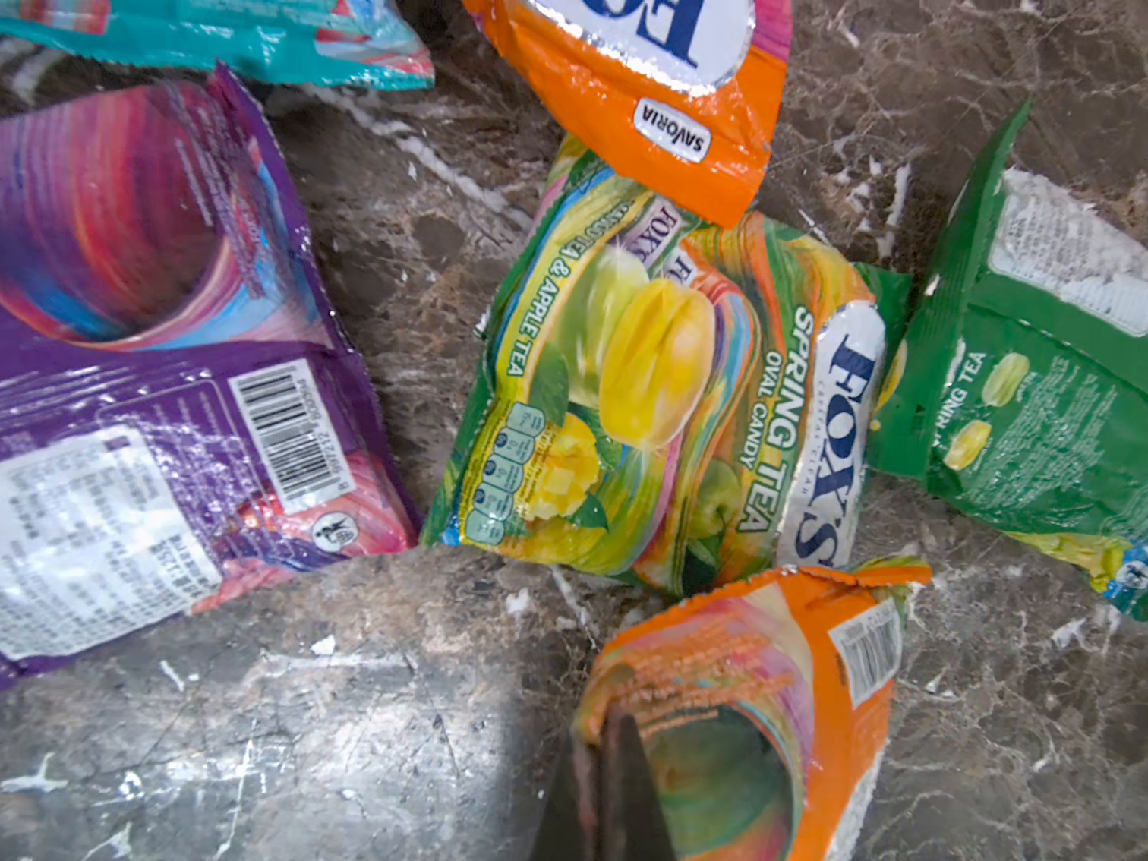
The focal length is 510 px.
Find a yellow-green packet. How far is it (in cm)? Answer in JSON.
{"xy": [662, 395], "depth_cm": 15.1}
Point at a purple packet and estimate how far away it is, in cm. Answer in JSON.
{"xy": [72, 488], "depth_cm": 11.9}
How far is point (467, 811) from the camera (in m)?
0.17
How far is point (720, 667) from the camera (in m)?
0.10
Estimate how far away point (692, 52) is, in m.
0.14
